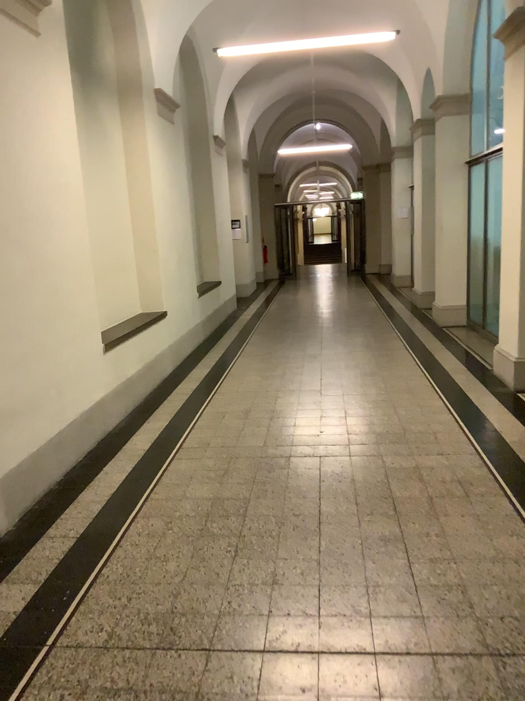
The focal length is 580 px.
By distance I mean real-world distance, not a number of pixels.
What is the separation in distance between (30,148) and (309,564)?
2.87 meters

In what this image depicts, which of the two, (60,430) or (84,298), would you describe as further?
(84,298)

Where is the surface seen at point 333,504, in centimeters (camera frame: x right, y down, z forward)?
(40, 88, 319)

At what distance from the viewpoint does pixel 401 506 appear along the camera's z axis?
3.11 meters

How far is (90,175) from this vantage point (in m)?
4.66

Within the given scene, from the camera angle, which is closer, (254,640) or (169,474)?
(254,640)

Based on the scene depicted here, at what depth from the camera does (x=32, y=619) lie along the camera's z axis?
2361mm

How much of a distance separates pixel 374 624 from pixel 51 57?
393cm

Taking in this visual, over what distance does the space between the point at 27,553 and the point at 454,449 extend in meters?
2.62

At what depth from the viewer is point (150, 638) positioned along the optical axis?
2.22 metres

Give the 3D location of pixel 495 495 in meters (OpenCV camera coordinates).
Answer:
(1.27, 0.83, 3.15)

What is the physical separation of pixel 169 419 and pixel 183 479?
1223mm

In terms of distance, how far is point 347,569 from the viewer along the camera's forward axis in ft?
8.46

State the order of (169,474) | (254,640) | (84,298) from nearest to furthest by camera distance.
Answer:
(254,640)
(169,474)
(84,298)

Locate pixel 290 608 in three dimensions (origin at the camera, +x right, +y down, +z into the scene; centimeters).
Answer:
(12, 107, 235)

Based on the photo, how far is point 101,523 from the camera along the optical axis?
10.3 ft

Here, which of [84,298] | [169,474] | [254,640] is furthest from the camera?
[84,298]

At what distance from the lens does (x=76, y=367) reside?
4.14 metres

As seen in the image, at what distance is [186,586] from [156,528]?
554 millimetres

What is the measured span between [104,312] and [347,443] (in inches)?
87.9

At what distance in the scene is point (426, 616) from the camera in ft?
7.36

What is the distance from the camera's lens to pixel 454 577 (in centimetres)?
247
